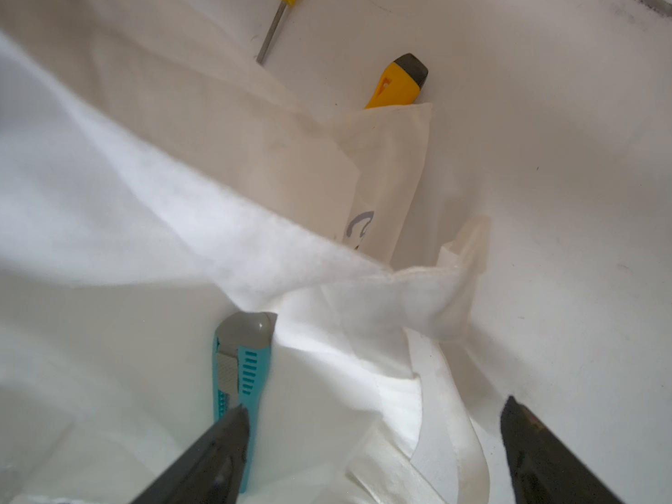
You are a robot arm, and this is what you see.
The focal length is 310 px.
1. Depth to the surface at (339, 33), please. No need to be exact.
12 inches
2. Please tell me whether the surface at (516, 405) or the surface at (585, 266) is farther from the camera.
The surface at (585, 266)
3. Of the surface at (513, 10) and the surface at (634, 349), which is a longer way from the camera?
The surface at (513, 10)
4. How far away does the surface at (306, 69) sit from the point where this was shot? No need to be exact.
13 inches
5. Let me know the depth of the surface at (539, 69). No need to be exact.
11 inches
